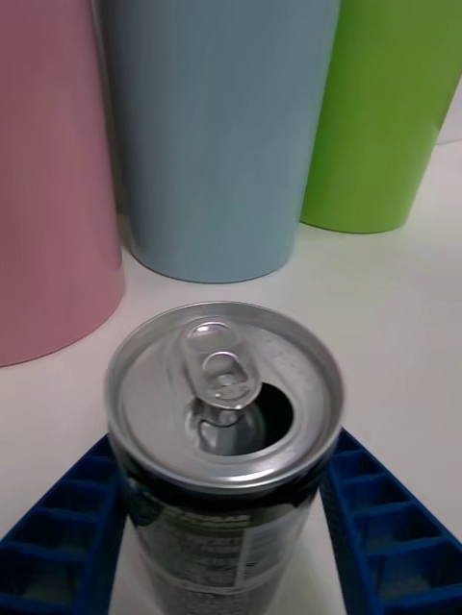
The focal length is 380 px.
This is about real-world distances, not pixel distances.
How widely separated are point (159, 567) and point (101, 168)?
19.1 centimetres

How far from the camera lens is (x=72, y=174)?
0.189 meters

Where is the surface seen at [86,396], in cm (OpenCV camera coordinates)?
(-7.9, 4.8, 20.8)

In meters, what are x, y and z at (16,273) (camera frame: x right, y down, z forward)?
(-0.108, -0.018, 0.191)

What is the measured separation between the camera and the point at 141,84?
0.219 m

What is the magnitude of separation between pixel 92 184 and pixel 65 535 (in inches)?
6.74

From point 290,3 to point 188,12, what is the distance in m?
0.053

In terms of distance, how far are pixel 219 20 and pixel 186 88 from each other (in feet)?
0.121

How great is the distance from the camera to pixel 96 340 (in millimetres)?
243

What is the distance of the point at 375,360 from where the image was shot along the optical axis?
238mm

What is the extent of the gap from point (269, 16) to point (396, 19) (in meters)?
0.135

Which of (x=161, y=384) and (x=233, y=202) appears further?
(x=233, y=202)

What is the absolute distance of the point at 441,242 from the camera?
37.2cm

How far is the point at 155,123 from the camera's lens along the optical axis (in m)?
0.230

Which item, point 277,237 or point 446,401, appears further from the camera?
point 277,237

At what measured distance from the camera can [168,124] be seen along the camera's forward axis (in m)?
0.227

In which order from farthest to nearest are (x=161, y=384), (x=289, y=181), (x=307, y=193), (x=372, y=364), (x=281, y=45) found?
(x=307, y=193)
(x=289, y=181)
(x=372, y=364)
(x=281, y=45)
(x=161, y=384)

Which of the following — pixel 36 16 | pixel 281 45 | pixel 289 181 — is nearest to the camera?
pixel 36 16

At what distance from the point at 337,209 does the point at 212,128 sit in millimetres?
180

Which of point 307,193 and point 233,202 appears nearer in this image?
point 233,202

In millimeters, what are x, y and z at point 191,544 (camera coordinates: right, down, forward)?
(-8, 52, 82)

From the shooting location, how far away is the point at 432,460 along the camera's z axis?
182 mm

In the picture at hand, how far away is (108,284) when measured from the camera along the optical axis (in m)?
0.244
